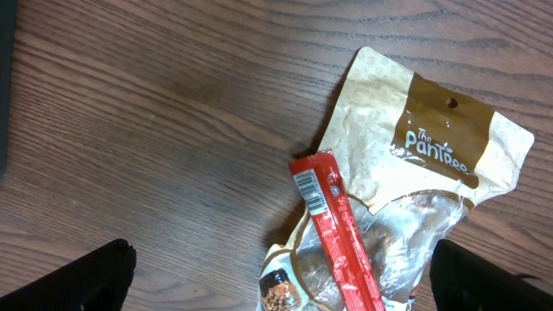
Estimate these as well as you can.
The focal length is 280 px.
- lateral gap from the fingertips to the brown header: 12 cm right
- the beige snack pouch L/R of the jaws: Right
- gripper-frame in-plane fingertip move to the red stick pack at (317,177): 3 cm right, 3 cm down
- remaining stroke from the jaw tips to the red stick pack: 10 cm
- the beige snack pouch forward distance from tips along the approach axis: 10 cm
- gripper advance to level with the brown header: 11 cm
